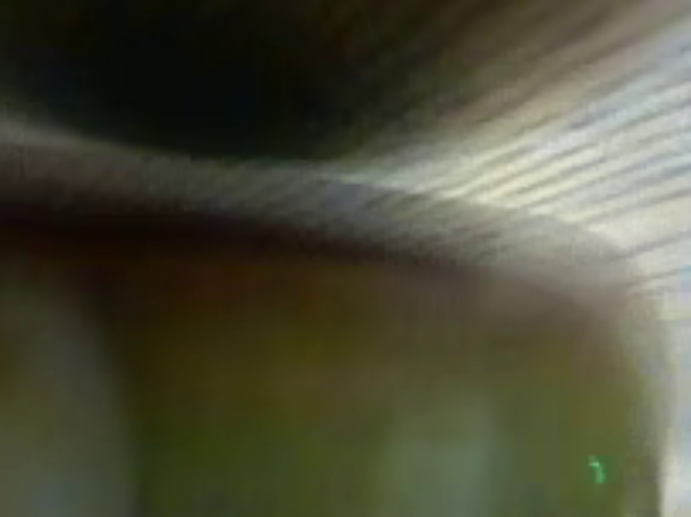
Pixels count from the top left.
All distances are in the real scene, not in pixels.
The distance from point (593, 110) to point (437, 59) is 12 millimeters.
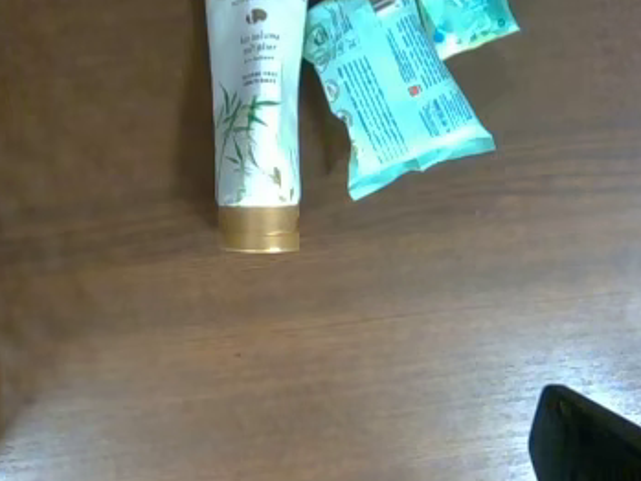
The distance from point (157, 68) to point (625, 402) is 380 millimeters.
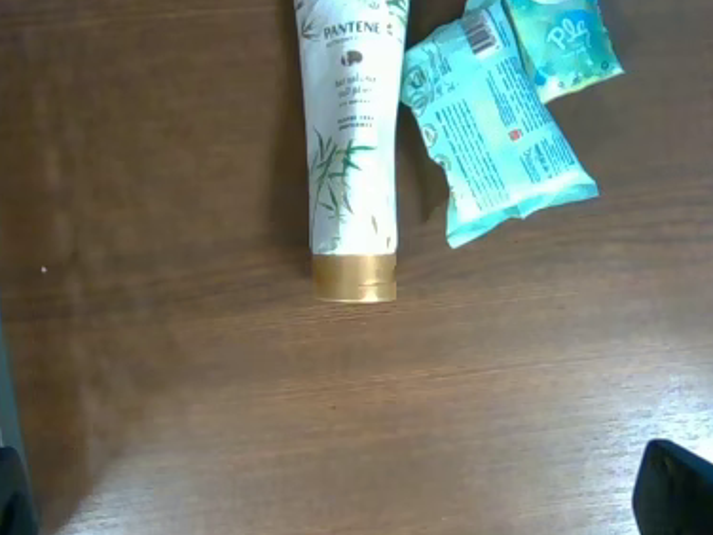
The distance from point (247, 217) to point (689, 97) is 273 millimeters.
